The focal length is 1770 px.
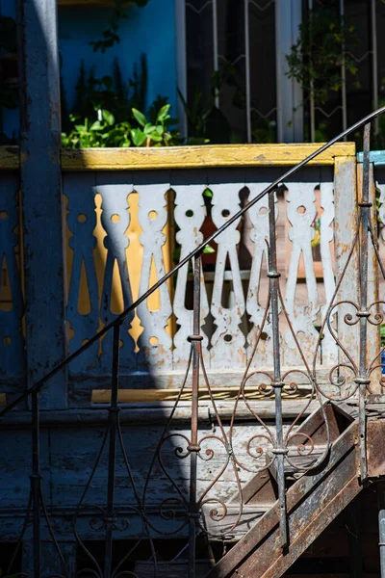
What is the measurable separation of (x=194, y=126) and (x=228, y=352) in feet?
15.3

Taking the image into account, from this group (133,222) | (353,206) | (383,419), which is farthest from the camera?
(133,222)

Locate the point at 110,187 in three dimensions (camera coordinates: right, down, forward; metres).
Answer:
(-0.40, -0.49, 8.52)

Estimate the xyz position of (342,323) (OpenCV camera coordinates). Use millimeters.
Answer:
(711, 162, 8391)

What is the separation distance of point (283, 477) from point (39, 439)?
5.73ft

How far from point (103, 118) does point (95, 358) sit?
3883mm

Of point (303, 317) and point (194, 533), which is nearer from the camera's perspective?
point (194, 533)

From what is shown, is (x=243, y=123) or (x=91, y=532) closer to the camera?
(x=91, y=532)

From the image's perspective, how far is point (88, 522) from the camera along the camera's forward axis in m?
8.38

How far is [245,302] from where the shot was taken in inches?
346

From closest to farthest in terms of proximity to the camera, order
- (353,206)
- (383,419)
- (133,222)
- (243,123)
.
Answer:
(383,419)
(353,206)
(133,222)
(243,123)

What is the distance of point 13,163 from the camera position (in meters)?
8.40

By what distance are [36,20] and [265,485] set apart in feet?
8.10

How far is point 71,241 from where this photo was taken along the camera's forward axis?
8516 millimetres

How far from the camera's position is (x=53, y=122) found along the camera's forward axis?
848 cm

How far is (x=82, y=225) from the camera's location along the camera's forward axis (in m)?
8.49

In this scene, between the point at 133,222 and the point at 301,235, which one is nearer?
the point at 301,235

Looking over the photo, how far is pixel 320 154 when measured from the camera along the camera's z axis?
841 centimetres

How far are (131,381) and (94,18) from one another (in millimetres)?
5124

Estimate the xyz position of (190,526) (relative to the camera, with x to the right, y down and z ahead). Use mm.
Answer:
(-10, 956, 7117)

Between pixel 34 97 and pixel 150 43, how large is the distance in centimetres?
458

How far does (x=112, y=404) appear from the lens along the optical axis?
724 centimetres

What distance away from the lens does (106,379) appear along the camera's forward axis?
8.45 meters
